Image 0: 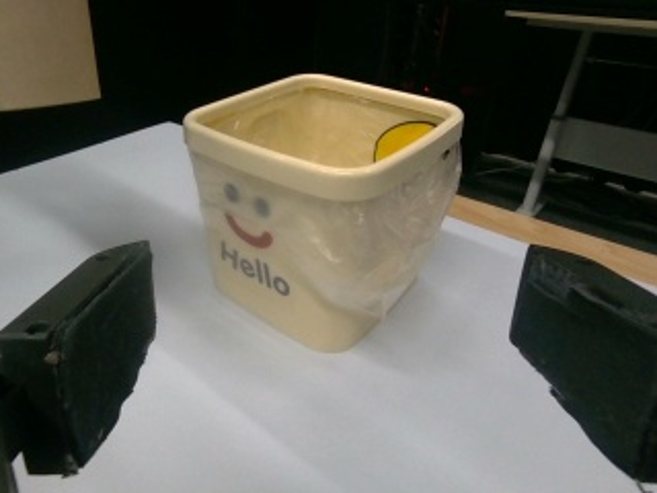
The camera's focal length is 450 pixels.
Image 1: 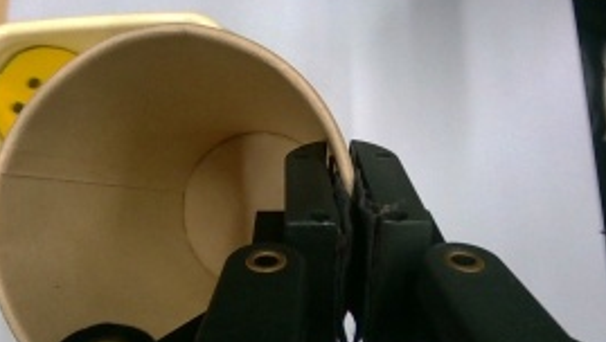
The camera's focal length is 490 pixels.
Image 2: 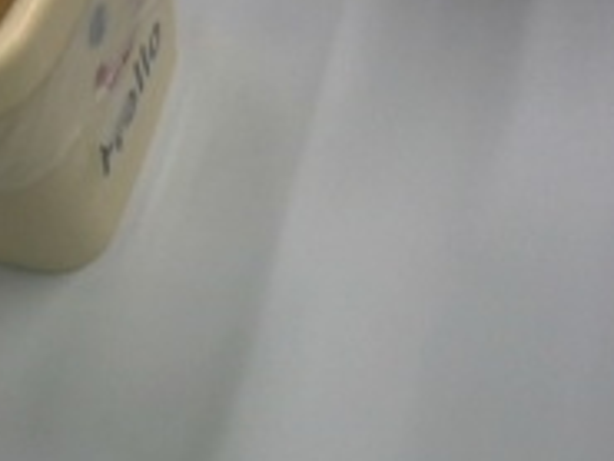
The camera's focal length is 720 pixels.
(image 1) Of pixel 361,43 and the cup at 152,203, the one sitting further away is pixel 361,43.
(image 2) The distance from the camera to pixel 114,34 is 244 mm.
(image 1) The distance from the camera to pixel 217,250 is 192 mm.
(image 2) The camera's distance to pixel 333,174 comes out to 335 mm.
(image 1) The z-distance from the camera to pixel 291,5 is 422 mm.
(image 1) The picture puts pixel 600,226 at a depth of 359 mm.
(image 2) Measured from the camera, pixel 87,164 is 254 mm away.
